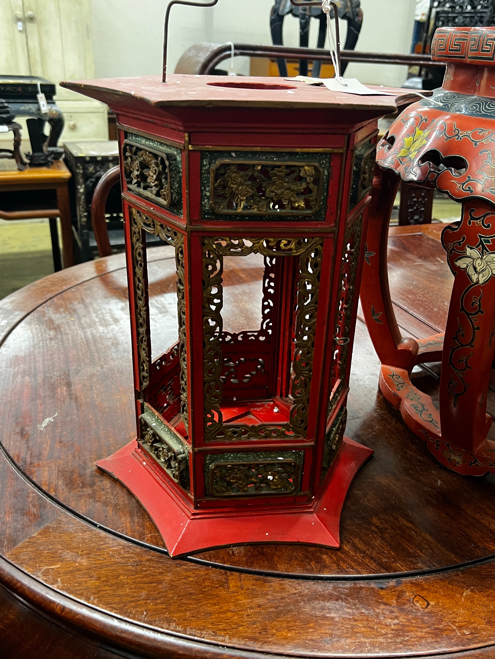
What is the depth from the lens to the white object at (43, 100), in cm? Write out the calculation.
Opposite edges: (37, 82), (45, 113)
True size parallel to the image plane ≈ 16.1 cm
Size in pixels = √((45 − 37)² + (113 − 82)²) = 32 px
Focal length ≈ 550 px
Depth = focal length × true size ÷ size in pixels = 550 × 16.1 ÷ 32 = 276.7 cm
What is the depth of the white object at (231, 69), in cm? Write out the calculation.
Opposite edges: (229, 42), (232, 76)
True size parallel to the image plane ≈ 11.9 cm
Size in pixels = √((232 − 229)² + (76 − 42)²) = 34 px
Depth = focal length × true size ÷ size in pixels = 550 × 11.9 ÷ 34 = 192.5 cm
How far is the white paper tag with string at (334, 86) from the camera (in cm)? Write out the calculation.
Opposite edges: (284, 78), (395, 94)
True size parallel to the image plane ≈ 12.6 cm
Size in pixels = √((395 − 284)² + (94 − 78)²) = 112 px
Depth = focal length × true size ÷ size in pixels = 550 × 12.6 ÷ 112 = 61.9 cm
